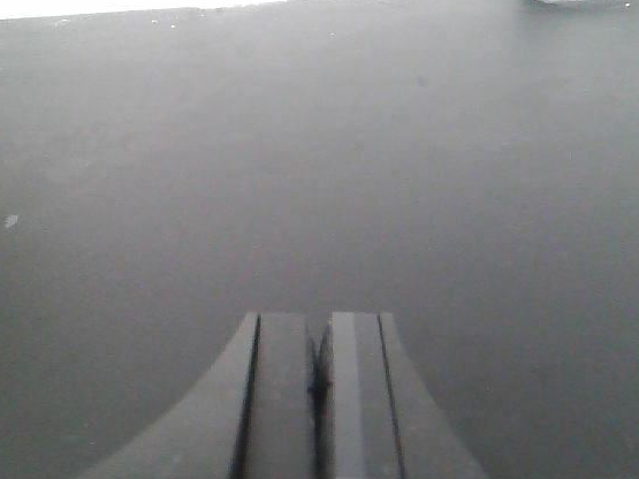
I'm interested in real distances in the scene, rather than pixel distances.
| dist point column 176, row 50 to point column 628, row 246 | 53.7 centimetres |
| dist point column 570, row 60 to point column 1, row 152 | 52.6 centimetres |
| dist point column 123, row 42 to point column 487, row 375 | 62.3 centimetres |
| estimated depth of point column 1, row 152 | 48.0 centimetres |
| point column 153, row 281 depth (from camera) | 33.3 centimetres |
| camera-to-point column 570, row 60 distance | 54.9 centimetres |
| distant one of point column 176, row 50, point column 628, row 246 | point column 176, row 50 |
